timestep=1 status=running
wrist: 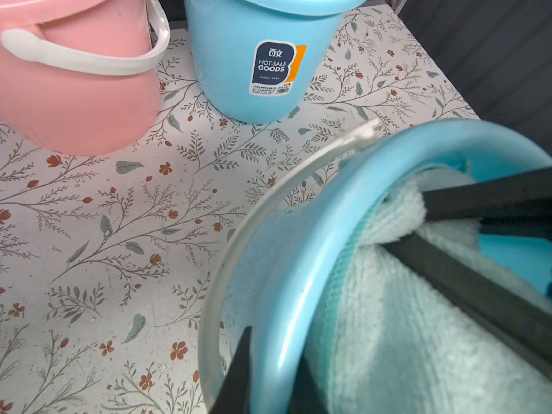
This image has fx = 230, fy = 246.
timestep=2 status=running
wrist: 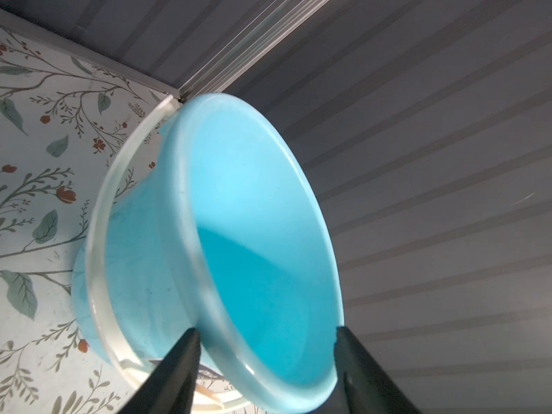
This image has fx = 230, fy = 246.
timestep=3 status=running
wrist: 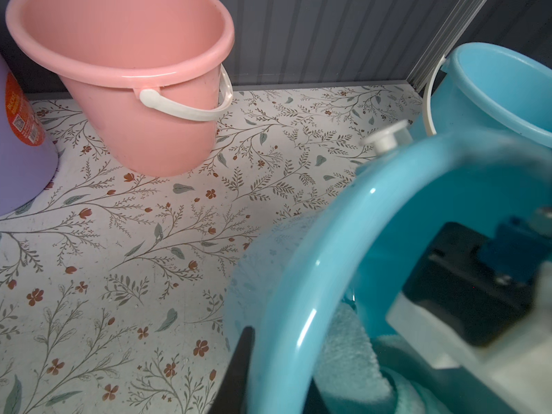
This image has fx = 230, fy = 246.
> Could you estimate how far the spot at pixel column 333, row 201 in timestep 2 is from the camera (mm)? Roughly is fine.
Somewhere near 392mm.
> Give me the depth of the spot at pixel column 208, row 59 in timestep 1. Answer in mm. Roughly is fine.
Roughly 265mm from the viewpoint.
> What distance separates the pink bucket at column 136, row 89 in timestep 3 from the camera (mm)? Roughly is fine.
Roughly 205mm from the viewpoint.
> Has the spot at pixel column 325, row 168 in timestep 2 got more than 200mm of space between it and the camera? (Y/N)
Y.
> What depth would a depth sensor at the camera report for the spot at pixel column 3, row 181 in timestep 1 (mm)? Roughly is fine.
246mm, roughly.
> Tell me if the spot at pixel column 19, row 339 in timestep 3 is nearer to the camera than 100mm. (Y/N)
N.
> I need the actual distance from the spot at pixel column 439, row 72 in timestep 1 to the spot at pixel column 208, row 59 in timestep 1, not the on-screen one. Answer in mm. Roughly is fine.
approx 508mm
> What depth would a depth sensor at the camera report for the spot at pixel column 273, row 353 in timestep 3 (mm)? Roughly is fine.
I'd say 58mm.
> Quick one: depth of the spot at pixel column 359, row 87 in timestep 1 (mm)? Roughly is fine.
It's about 440mm away.
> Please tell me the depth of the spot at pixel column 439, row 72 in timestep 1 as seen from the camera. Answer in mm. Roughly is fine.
It's about 514mm away.
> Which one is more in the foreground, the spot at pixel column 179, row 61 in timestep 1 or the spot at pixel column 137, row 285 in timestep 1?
Going with the spot at pixel column 137, row 285 in timestep 1.
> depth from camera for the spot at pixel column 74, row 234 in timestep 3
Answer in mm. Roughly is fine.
It's about 293mm away.
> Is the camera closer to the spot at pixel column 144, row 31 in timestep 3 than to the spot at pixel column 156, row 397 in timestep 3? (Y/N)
N.
